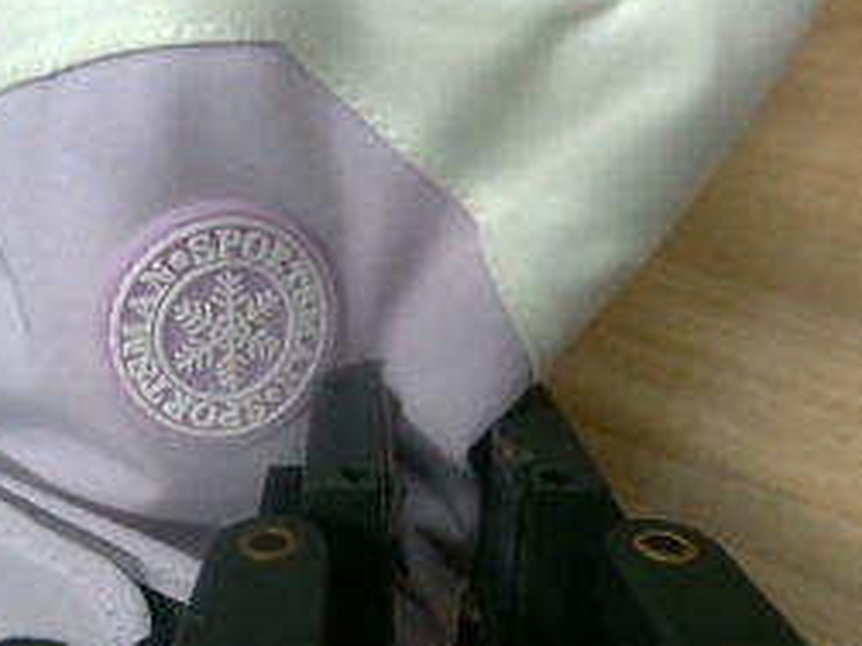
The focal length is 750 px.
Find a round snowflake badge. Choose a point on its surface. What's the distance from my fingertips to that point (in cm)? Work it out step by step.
Where the fingertips would meet: pixel (408, 438), depth: about 11.2 cm
Round snowflake badge: pixel (224, 328), depth: about 8.8 cm
Forward = object depth - fingertip depth = 8.8 - 11.2 = -2.4 cm
Right of the fingertips: about -2.4 cm
Down from the fingertips: about -1.4 cm
Distance = sqrt(forward^2 + right^2 + down^2) = sqrt((-2.4)^2 + (-2.4)^2 + (-1.4)^2) = 3.7 cm
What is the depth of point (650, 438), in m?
0.135
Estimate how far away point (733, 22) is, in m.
0.079
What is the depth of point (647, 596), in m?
0.064
